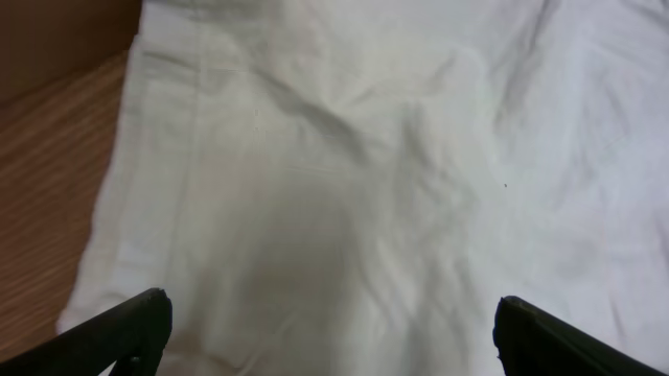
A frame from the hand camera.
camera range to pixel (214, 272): 7 in
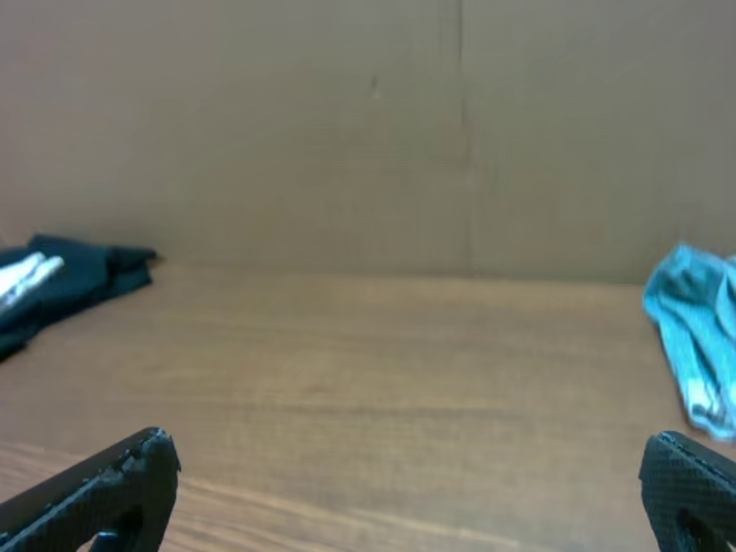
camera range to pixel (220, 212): 28 in
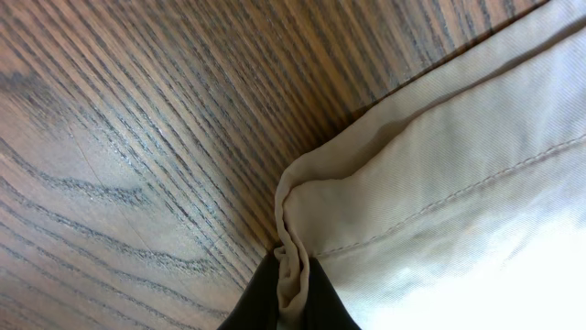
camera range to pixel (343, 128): 3 in
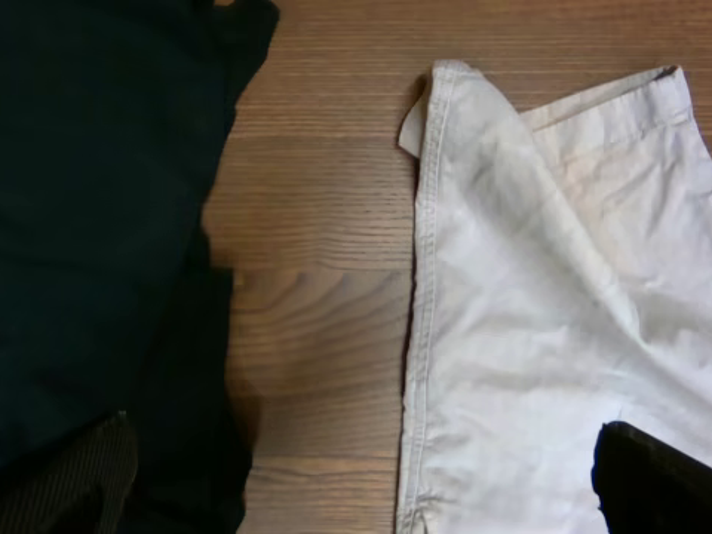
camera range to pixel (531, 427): 13 in
